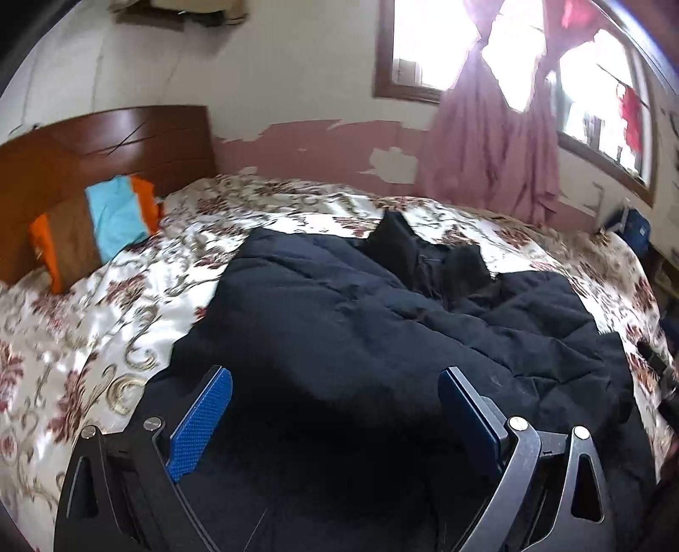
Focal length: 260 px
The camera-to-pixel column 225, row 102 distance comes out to 41 inches.
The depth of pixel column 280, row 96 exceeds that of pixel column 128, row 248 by 16 inches.
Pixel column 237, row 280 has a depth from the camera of 8 inches.
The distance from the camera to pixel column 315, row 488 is 5 inches.
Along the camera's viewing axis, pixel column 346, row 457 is 5 inches out.
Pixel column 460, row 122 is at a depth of 32 inches.
